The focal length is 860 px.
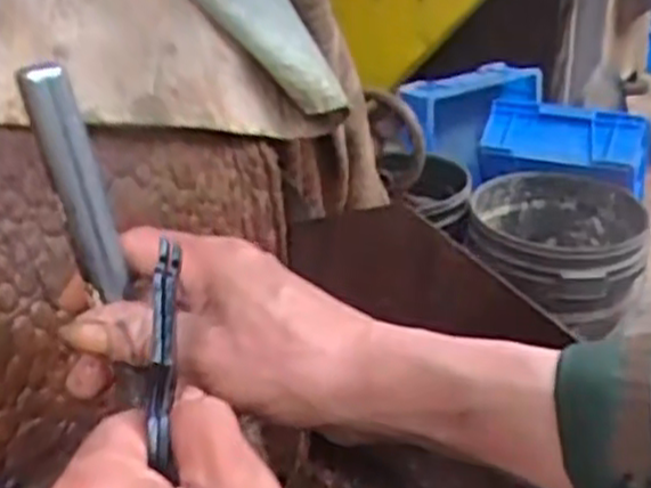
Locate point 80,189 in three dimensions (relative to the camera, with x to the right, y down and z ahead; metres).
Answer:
(-0.098, -0.022, 0.349)

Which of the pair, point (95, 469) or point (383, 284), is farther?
point (383, 284)

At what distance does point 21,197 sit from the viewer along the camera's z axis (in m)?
0.418

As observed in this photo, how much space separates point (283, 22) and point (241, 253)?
0.266 meters

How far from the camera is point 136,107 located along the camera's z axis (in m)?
0.468

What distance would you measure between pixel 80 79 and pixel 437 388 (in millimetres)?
265

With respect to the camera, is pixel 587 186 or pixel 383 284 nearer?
pixel 383 284

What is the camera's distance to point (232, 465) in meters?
0.252

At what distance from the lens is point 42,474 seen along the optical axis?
1.422ft

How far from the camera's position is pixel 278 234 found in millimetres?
590

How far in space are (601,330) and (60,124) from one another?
61.35 inches

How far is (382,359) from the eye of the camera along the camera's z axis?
31.5cm

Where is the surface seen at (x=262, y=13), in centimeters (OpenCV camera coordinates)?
(-4.0, -14.9, 55.8)

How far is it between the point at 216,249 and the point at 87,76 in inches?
6.30

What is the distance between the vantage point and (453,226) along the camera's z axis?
5.789 ft

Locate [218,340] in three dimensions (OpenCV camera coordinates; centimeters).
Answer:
(-4.1, 3.7, 33.2)

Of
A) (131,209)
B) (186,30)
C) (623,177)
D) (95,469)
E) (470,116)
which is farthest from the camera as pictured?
(470,116)

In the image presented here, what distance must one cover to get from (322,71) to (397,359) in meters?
0.299

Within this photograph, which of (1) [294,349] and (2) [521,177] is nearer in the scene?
(1) [294,349]

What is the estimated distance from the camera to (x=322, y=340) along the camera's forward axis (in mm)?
324

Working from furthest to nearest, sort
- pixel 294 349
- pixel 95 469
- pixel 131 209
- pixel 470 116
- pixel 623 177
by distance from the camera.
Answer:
pixel 470 116 → pixel 623 177 → pixel 131 209 → pixel 294 349 → pixel 95 469

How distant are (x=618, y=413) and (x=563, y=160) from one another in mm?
1670

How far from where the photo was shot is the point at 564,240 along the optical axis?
2046 mm
